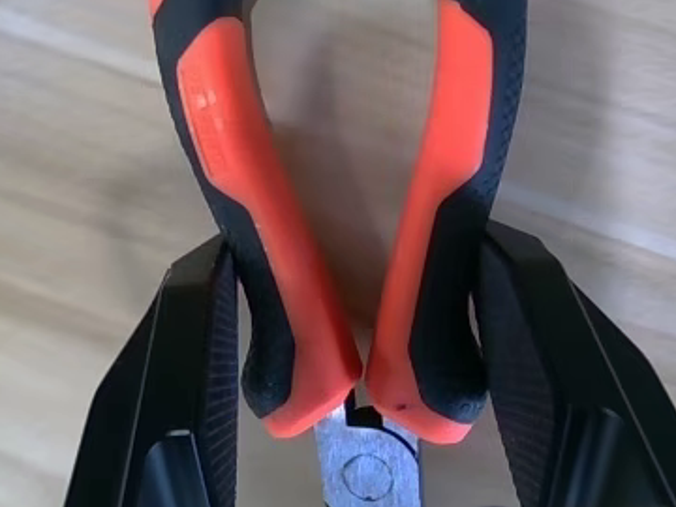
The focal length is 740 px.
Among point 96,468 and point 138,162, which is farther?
point 138,162

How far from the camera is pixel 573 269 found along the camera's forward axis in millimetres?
140

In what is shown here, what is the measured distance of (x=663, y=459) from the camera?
7.9 centimetres

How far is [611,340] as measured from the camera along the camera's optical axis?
94 millimetres

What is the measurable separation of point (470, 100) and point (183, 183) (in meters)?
0.060

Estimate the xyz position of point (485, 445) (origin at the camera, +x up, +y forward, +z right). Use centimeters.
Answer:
(-3.6, 14.3, 2.8)

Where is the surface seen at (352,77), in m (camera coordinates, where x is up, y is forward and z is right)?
(0.033, 0.139, 0.003)

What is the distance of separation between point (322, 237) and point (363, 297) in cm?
1.4

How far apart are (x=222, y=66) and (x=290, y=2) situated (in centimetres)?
3.0

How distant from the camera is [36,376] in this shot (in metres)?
0.153

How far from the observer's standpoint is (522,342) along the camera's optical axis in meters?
0.099

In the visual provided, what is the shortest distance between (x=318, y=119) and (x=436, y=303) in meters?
0.045

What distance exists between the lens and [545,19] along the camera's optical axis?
135 mm

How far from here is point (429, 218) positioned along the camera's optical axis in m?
0.119

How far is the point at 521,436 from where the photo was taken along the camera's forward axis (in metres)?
0.101

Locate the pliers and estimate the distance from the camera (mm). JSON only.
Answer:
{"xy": [453, 111], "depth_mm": 116}

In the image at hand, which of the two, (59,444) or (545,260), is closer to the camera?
(545,260)
